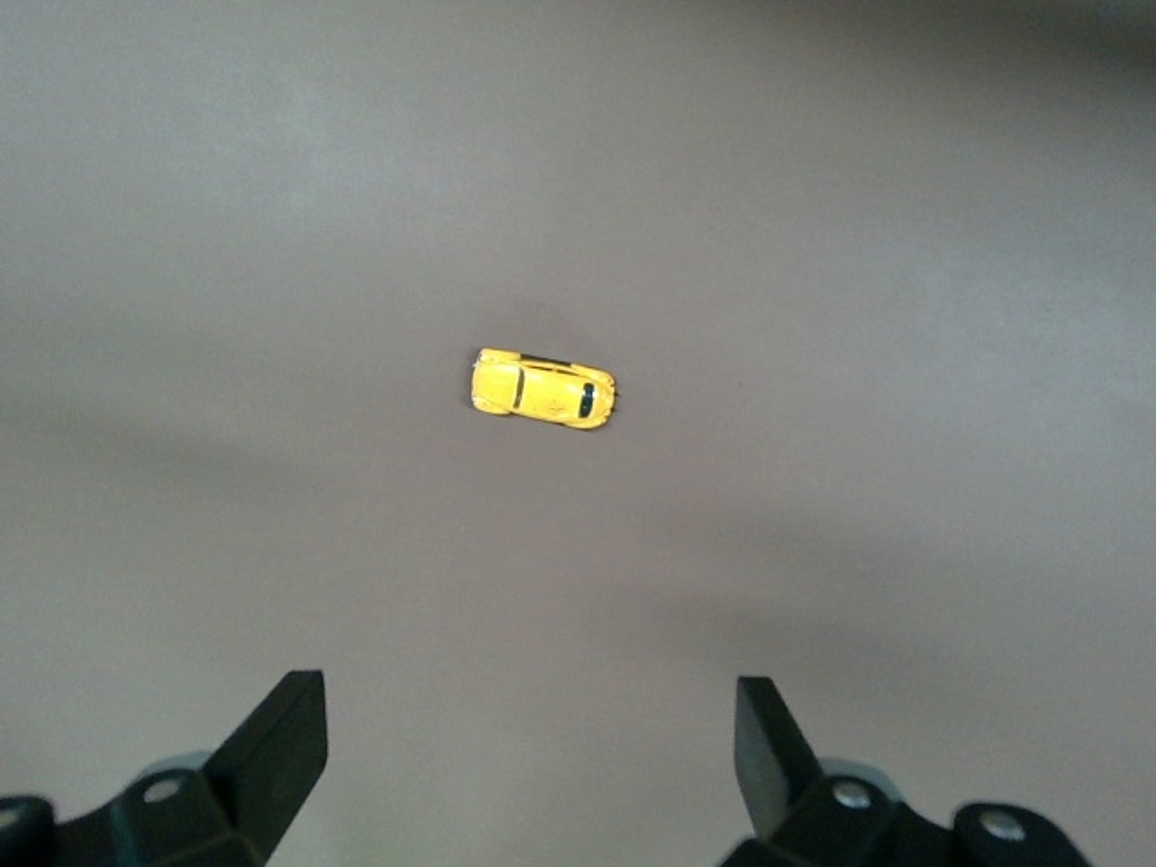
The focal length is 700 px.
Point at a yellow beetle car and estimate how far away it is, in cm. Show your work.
Position in the image: (531, 387)
Edge pixels: (472, 377), (612, 401)
Size in pixels = √((612 − 472)² + (401 − 377)²) = 142 px
True size ≈ 10.5 cm
Depth = focal length × true size ÷ size in pixels = 700 × 10.5 ÷ 142 = 51.8 cm
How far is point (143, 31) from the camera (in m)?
0.498
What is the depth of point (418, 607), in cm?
56.9
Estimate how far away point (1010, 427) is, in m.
0.537
